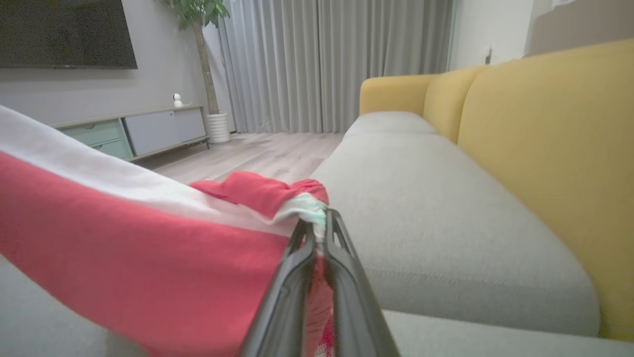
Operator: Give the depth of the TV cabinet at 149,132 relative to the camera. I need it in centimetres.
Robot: 205.8
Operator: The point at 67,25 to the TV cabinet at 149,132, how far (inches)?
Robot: 34.6
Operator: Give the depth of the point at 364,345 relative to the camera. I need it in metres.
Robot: 0.053
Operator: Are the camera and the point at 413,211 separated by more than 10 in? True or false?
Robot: true
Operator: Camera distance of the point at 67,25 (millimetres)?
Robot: 1616
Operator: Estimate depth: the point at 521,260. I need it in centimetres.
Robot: 36.0
